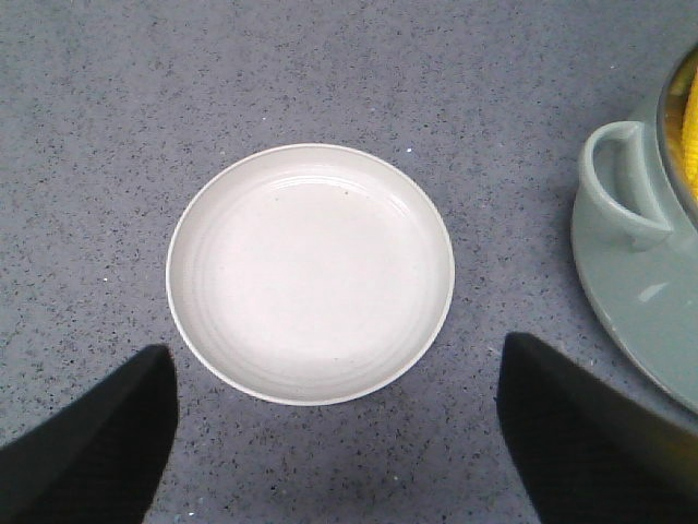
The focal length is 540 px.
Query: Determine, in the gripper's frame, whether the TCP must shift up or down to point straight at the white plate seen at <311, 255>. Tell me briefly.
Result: It's down.
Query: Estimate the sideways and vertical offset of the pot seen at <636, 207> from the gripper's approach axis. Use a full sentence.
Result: It's 16.4 centimeters right and 2.1 centimeters down in the gripper's frame.
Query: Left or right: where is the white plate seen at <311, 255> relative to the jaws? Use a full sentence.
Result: To reach the white plate seen at <311, 255>, the hand has to go left.
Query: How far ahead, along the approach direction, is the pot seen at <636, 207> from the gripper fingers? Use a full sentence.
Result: Ignoring sideways offset, the pot seen at <636, 207> is ahead of the fingertips along the gripper's pointing direction by 17.8 centimeters.
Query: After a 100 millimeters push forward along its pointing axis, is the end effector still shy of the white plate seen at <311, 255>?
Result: yes
